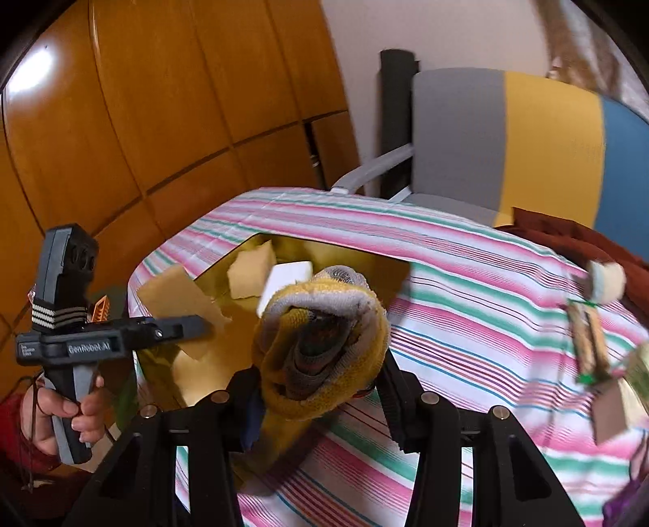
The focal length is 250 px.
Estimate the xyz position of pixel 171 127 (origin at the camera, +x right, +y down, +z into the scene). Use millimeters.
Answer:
(-515, -529, 605)

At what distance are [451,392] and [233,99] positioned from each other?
1070mm

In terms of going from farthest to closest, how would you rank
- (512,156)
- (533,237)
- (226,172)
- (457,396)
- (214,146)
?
(226,172)
(214,146)
(512,156)
(533,237)
(457,396)

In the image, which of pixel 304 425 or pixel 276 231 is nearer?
pixel 304 425

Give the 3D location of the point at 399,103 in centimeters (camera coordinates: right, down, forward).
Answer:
(32.7, -77.3, 82.8)

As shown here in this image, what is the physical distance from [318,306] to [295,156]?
1140 millimetres

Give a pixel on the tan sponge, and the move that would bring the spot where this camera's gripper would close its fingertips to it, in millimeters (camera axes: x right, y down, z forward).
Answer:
(178, 295), offset (-114, -27, 42)

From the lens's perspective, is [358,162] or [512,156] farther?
[358,162]

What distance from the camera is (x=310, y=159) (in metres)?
1.115

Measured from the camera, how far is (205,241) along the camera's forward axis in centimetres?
56.1

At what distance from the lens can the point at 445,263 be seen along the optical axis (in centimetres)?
31.2

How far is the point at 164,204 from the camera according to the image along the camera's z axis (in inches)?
27.45

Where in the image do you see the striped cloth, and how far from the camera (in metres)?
(466, 283), 0.276 metres

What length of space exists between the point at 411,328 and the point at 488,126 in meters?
0.810

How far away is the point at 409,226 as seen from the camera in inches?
15.60

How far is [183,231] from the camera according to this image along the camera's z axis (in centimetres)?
67.4

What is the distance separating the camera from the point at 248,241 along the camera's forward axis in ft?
1.299

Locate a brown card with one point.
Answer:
(609, 410)

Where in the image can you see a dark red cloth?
[568,239]

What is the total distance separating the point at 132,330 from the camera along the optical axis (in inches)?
5.00

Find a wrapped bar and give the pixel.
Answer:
(587, 340)

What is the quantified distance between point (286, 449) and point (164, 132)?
36.16 inches
